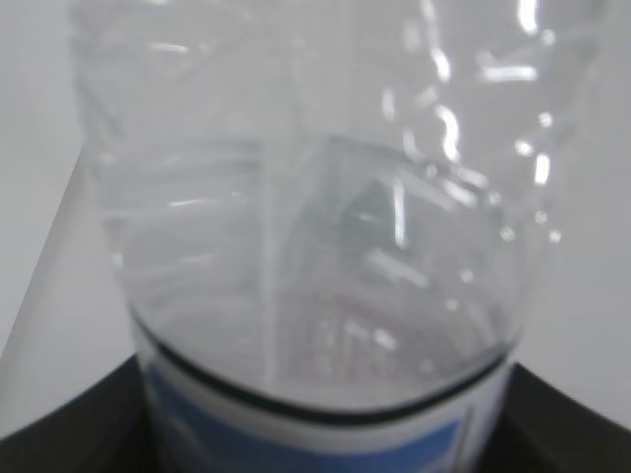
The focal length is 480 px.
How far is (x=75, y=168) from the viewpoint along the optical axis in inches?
18.97

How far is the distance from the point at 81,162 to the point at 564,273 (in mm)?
442

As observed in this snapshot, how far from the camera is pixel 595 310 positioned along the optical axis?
12.80 inches

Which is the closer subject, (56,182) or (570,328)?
(570,328)

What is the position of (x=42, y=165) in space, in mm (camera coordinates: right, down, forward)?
(-245, -48, 434)

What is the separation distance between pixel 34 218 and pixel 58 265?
47mm

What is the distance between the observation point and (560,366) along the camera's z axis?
0.319 meters

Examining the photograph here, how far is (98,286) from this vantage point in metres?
0.431

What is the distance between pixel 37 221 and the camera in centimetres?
43.6

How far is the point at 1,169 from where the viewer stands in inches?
15.17

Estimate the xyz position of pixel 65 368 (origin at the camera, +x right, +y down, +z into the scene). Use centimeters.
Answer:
(-20.8, 12.4, 40.3)

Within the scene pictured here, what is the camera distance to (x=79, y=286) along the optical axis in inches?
17.00

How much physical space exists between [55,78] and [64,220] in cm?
13.0

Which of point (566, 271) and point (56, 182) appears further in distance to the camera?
point (56, 182)

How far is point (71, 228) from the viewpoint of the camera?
455mm

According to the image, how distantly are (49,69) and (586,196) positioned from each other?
1.495 feet

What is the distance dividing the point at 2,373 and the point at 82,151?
0.214 metres

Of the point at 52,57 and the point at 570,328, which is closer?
the point at 570,328

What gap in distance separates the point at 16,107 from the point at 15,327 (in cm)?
18.6

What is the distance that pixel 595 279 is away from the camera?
33.2cm

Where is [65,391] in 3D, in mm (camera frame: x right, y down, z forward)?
(-205, 141, 396)
